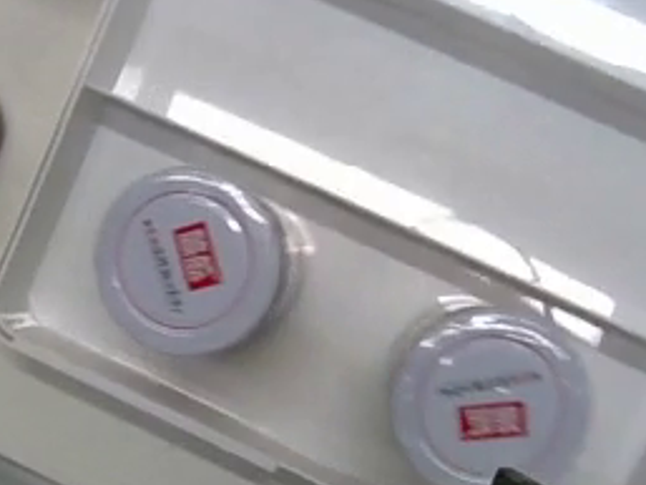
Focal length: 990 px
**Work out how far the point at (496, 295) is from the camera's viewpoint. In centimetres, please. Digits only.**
40.4

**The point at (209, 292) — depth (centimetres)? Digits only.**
31.6

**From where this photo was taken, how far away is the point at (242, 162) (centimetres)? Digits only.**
41.2

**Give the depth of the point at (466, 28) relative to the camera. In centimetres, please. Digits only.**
40.8

